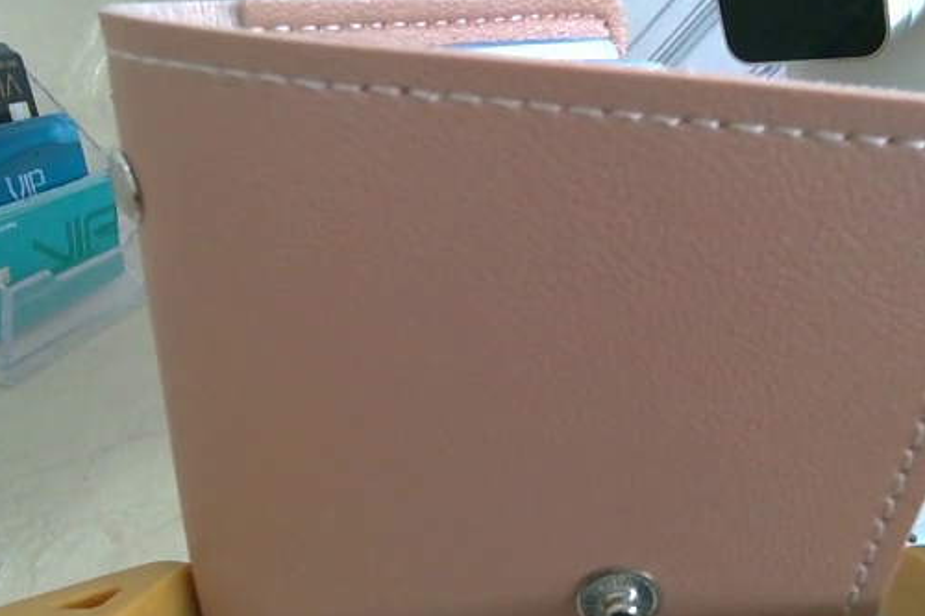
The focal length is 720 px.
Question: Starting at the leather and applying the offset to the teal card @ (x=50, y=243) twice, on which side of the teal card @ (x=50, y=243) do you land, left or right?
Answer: left

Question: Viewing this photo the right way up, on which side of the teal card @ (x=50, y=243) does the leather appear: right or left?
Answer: right

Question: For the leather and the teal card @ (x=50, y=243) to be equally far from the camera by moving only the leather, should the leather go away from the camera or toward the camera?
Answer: away from the camera

